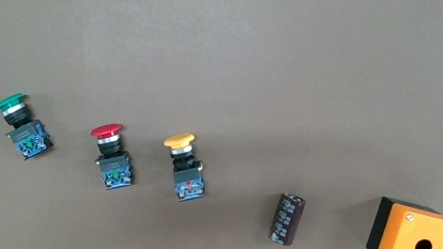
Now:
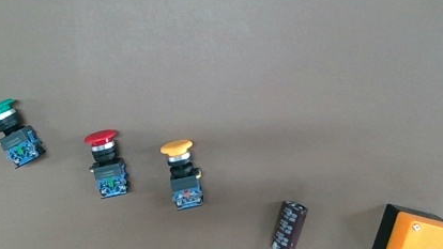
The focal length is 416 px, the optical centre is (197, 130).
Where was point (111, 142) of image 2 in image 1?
[116, 135]
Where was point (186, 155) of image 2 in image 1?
[188, 148]
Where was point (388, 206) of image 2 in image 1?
[383, 199]
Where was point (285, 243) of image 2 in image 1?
[283, 233]
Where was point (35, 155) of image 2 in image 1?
[43, 147]
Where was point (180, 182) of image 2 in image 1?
[182, 174]
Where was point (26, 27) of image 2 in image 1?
[35, 25]
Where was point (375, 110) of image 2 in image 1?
[369, 105]
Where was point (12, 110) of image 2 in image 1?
[21, 104]
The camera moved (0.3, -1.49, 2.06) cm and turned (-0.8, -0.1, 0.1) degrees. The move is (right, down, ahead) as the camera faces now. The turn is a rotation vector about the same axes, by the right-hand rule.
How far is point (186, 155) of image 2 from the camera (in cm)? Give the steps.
In image 1: (188, 148)
Lens distortion: small
With the camera's turn undone = (188, 148) rotated by (0.8, 0.1, -0.1) degrees = (189, 142)
Disparity in y = 142 - 155 = -13 px
Pixels from centre = 142 - 130 = 12 px
Depth = (focal length * move down - pixels from centre * move ahead) / disparity = (416 * (-1.49) - 12 * 2.06) / (-13) = (-619.84 - 24.72) / (-13) = -644.56 / (-13) = 49.6 cm
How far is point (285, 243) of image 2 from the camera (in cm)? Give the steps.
In image 1: (283, 233)
Lens distortion: small
With the camera's turn undone = (283, 233) rotated by (0.8, 0.1, -0.1) degrees = (284, 227)
Disparity in y = 227 - 243 = -16 px
Pixels from centre = 227 - 130 = 97 px
Depth = (focal length * move down - pixels from centre * move ahead) / disparity = (416 * (-1.49) - 97 * 2.06) / (-16) = (-619.84 - 199.82) / (-16) = -819.66 / (-16) = 51.2 cm
